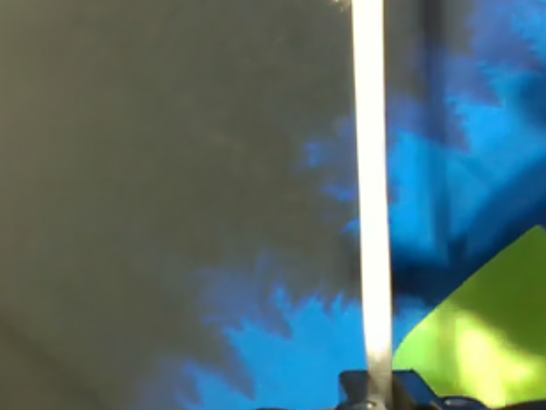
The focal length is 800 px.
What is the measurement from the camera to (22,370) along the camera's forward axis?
440 mm

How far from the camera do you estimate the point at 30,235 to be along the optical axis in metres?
0.42

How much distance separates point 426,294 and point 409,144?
0.250ft

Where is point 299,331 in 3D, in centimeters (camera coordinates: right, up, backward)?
(1.4, -6.6, -41.5)

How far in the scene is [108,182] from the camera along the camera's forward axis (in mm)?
414

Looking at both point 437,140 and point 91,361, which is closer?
point 437,140

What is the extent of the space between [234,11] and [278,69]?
1.39 inches

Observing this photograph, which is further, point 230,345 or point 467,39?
point 230,345

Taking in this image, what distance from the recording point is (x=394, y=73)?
0.38m

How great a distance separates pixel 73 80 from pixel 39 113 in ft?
0.08

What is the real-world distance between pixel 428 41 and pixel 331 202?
0.09 meters

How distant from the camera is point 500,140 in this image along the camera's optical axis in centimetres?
38.4

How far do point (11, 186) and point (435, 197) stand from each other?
0.22 metres

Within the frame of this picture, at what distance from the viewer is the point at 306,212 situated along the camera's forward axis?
1.322 ft

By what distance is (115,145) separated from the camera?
1.344 ft

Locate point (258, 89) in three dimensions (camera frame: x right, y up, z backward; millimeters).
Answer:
(-7, 57, -394)

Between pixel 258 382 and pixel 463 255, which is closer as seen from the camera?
pixel 463 255

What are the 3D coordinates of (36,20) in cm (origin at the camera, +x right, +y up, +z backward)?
(-12.0, 9.4, -40.3)

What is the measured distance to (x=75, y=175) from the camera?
416 mm

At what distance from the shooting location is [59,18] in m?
0.40

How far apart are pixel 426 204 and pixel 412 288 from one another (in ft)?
0.14
